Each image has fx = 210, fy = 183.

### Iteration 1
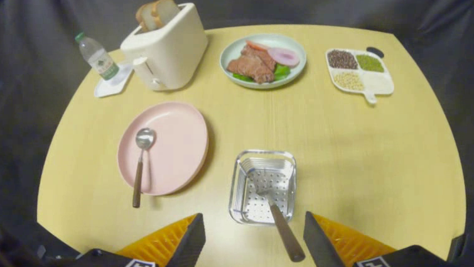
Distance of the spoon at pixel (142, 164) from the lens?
14 inches
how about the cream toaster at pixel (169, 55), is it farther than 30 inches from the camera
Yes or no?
no

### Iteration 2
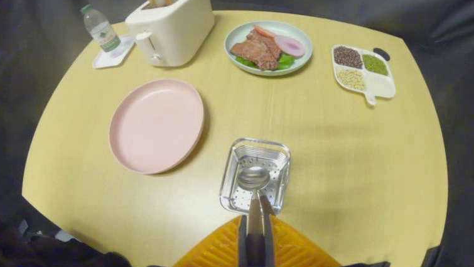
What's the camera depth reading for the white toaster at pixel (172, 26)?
13 inches
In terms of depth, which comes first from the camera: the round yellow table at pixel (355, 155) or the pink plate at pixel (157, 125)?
the round yellow table
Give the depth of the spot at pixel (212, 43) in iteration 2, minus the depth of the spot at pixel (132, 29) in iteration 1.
-7 inches
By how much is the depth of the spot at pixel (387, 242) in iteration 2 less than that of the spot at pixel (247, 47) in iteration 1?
9 inches
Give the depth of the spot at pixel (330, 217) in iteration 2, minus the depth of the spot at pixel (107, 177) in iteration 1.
-4 inches
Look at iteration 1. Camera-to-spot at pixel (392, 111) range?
14 inches
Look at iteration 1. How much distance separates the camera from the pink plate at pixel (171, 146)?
16 inches
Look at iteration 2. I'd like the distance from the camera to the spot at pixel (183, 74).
18 inches
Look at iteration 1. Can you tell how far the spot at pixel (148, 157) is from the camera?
16 inches
